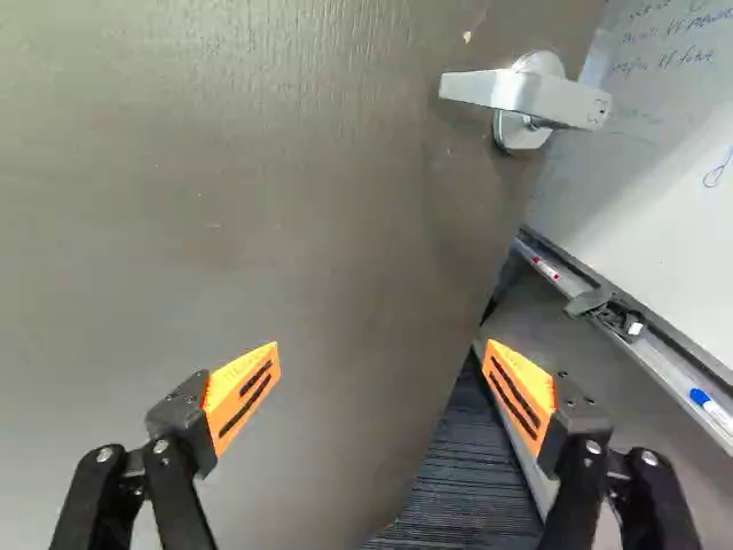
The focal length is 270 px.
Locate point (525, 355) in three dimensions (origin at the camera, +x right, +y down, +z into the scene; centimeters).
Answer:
(61.1, 28.8, 112.2)

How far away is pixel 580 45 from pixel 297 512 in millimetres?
712

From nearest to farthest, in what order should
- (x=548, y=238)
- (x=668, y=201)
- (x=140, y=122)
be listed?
(x=140, y=122), (x=668, y=201), (x=548, y=238)

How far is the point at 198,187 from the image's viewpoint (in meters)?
0.167

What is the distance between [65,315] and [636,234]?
0.898 m

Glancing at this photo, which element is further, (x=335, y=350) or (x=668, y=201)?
(x=668, y=201)

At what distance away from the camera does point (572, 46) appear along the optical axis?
240 millimetres

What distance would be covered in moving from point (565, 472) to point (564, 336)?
1.033 m

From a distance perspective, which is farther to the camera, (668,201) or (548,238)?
(548,238)

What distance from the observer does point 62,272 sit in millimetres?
156

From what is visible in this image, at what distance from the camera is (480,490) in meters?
0.877

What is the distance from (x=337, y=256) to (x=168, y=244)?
11.9 cm

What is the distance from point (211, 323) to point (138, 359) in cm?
5.5

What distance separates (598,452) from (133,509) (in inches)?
7.09

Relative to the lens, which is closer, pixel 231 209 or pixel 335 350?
pixel 231 209

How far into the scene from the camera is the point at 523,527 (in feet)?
2.632

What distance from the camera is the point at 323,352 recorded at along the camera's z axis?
29.2cm

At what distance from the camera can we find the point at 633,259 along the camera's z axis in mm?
598

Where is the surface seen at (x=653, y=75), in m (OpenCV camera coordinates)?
(0.621, -0.473, 0.584)

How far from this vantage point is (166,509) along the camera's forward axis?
8.3 centimetres

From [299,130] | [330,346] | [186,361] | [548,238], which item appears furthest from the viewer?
[548,238]

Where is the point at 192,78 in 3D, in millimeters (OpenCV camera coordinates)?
(-96, -109, 141)

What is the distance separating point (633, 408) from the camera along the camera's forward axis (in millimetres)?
667
